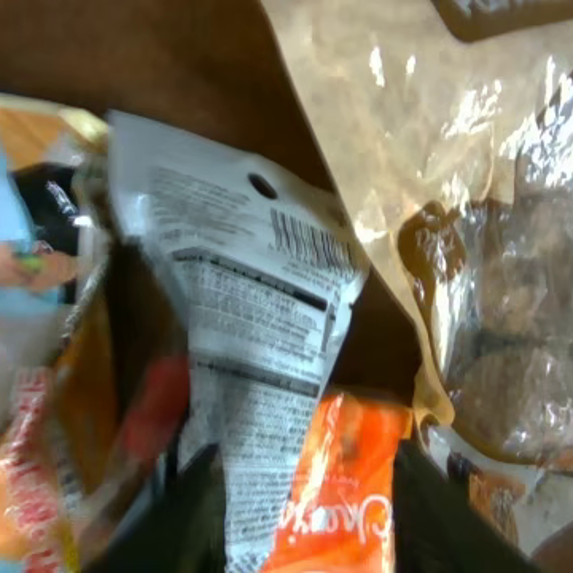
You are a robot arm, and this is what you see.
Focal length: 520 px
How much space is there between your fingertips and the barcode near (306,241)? 5.9 centimetres
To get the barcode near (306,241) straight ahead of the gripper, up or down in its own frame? up
